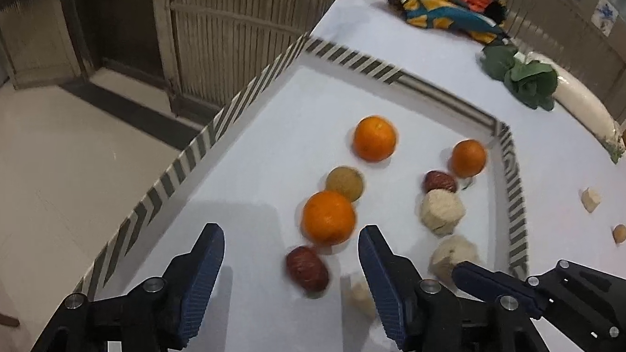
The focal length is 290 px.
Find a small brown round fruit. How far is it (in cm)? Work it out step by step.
Position in the image: (307, 271)
Edge pixels: (293, 281), (321, 260)
Apparent size = √((321 − 293)² + (281 − 260)²) = 35 px
Real size ≈ 1.8 cm
Distance = focal length × real size / apparent size = 290 × 1.8 / 35 = 14.9 cm
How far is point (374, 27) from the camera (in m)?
0.382
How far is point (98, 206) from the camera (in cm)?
97.1
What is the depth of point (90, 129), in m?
1.201
